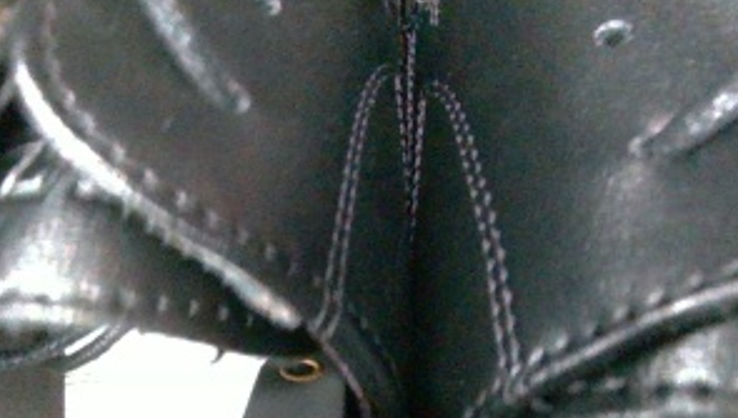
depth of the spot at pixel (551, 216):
68 millimeters
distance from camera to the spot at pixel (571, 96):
74 millimeters
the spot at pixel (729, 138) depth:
62 millimeters
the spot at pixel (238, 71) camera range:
77 millimeters
